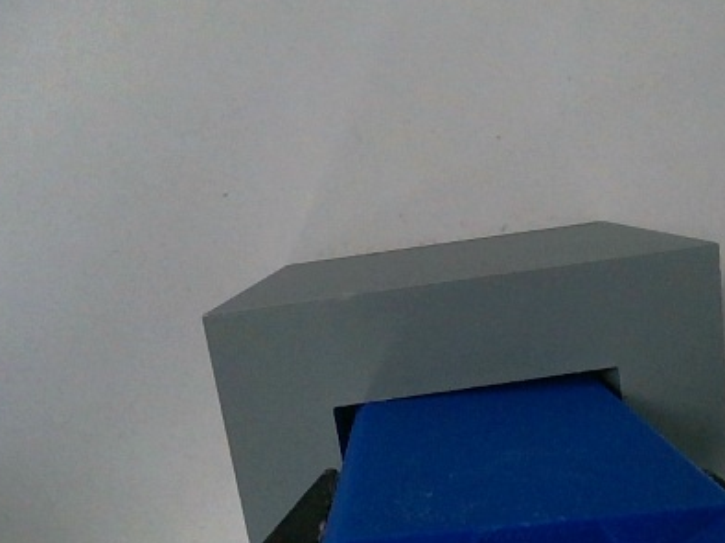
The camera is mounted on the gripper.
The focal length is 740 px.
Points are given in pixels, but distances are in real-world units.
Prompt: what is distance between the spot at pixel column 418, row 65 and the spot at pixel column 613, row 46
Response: The distance separating the spot at pixel column 418, row 65 and the spot at pixel column 613, row 46 is roughly 5.3 centimeters.

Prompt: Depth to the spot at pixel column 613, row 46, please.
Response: Seen from the camera, the spot at pixel column 613, row 46 lies at a depth of 19.6 centimeters.

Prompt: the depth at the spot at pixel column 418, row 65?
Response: The camera's distance to the spot at pixel column 418, row 65 comes out to 20.0 centimeters.

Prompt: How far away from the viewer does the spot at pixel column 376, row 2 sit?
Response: The distance between the lens and the spot at pixel column 376, row 2 is 19.9 centimeters.

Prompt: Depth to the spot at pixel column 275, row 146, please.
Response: The range from the camera to the spot at pixel column 275, row 146 is 20.4 centimeters.

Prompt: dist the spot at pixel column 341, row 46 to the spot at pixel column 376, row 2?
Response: The estimated distance from the spot at pixel column 376, row 2 to the spot at pixel column 341, row 46 is 1.5 centimeters.

